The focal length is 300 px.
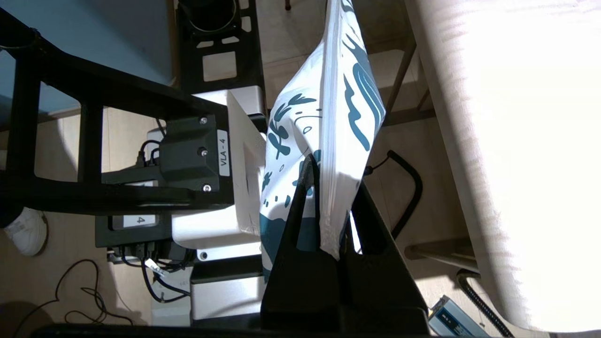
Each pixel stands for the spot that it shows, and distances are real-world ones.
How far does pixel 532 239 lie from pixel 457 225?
70.5cm

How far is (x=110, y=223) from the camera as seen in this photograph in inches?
18.56

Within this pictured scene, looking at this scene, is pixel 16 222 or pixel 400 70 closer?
pixel 400 70

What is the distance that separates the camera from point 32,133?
0.168 m

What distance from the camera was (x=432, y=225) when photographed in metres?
0.922

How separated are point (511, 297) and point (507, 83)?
20.6 cm

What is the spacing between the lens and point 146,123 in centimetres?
121.3

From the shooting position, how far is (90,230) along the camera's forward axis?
1.116 meters

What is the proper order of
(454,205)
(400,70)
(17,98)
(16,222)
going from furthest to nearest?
(16,222)
(454,205)
(400,70)
(17,98)

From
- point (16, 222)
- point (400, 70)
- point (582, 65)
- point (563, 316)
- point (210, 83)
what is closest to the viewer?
point (563, 316)

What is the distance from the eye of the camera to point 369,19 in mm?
1139

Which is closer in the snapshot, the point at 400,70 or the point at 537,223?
the point at 537,223

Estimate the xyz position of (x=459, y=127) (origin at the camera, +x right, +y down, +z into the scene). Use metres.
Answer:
(0.165, -0.041, 0.313)

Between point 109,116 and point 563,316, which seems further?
point 109,116

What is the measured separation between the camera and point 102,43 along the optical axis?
0.905 meters

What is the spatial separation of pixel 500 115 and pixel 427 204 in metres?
0.693

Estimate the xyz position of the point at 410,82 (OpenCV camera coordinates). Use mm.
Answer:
(379, -296, 1050)

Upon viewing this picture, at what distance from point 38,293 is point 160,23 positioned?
1.075 metres

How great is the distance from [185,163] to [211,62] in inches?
14.69

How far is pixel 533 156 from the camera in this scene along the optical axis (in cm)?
28.3

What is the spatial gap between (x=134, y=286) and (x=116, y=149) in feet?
1.764

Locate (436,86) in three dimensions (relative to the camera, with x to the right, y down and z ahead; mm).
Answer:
(151, -90, 335)

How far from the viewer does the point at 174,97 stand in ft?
0.770
